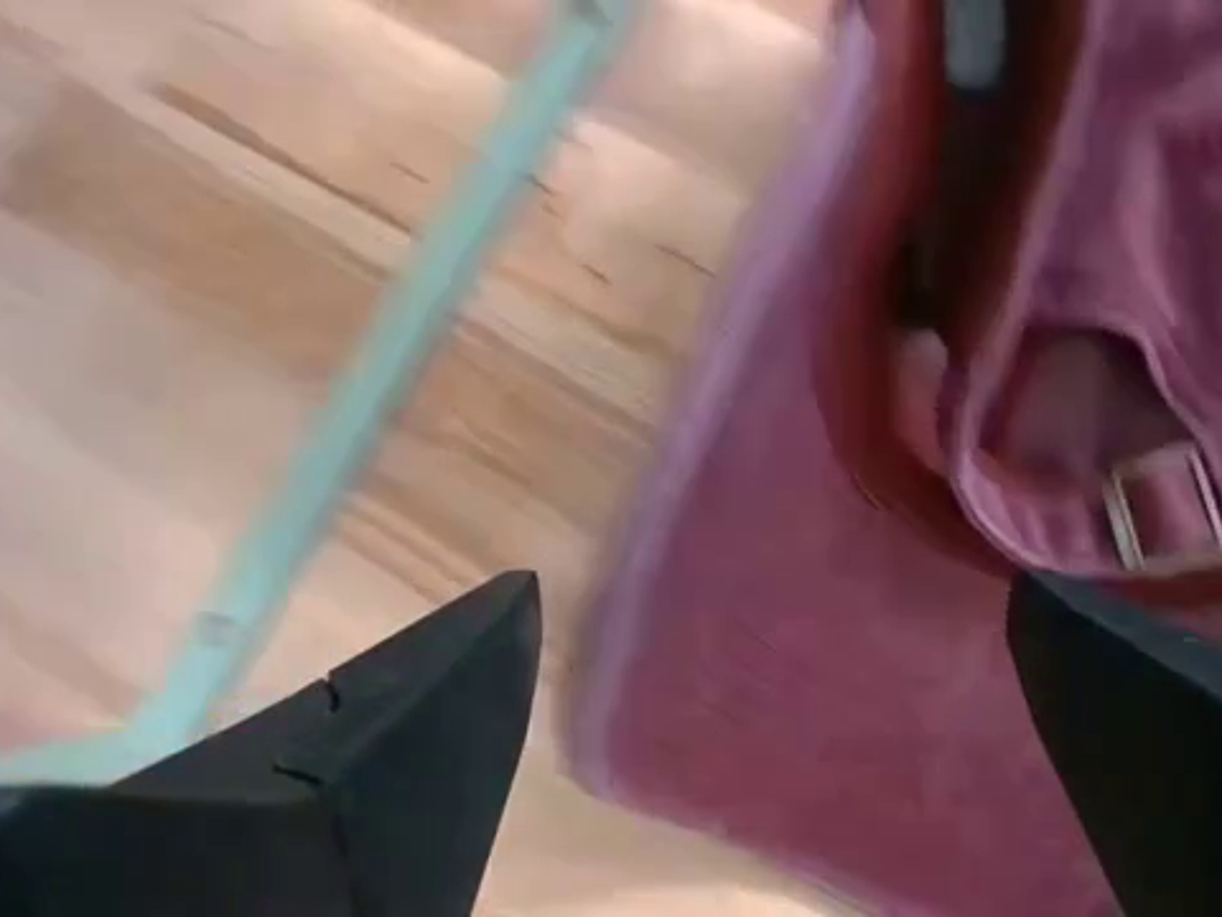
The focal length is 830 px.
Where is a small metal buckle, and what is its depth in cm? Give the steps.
Position in the image: (1149, 564)
Endpoints: (1147, 456), (1180, 571)
Apparent size = sqrt((1180 - 1147)**2 + (571 - 456)**2) = 120 px
Physical size ~ 2.5 cm
Depth = focal length * physical size / apparent size = 830 * 2.5 / 120 = 17.3 cm
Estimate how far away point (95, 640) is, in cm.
19.0
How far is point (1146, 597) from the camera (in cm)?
17.2
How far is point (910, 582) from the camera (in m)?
0.18
